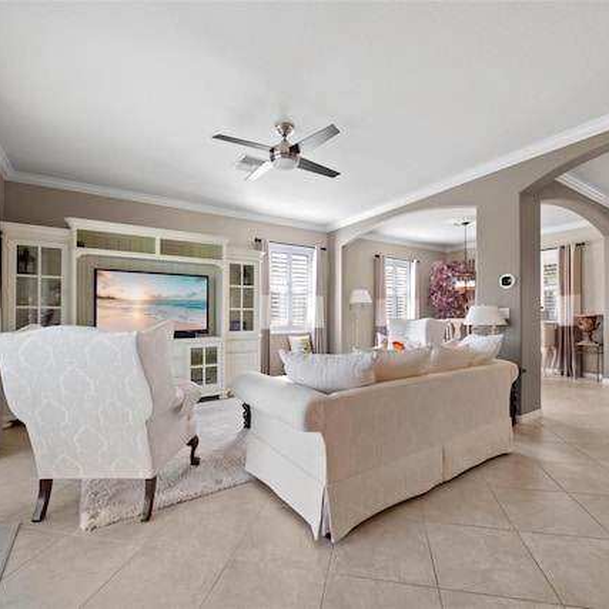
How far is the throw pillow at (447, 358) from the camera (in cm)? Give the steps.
Edge pixels: (430, 359), (471, 360)
True span: about 28.3 cm
Apparent span = sqrt((471 - 430)^2 + (360 - 359)^2) = 41 px
Focal length: about 360 px
Distance from the camera = focal length * true span / apparent span = 360 * 28.3 / 41 = 248.5 cm
